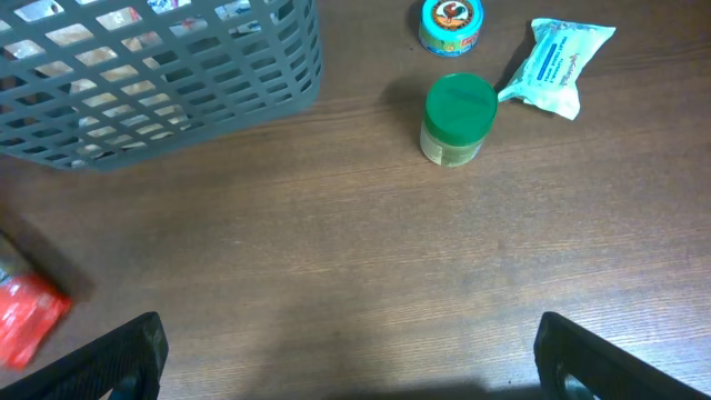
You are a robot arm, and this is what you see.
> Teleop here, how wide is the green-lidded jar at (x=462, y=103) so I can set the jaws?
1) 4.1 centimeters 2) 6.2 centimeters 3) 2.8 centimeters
2
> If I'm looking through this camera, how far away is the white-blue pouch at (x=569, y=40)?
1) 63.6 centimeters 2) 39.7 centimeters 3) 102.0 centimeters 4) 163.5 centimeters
2
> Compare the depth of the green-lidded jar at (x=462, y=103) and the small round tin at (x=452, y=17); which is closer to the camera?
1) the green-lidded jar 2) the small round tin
1
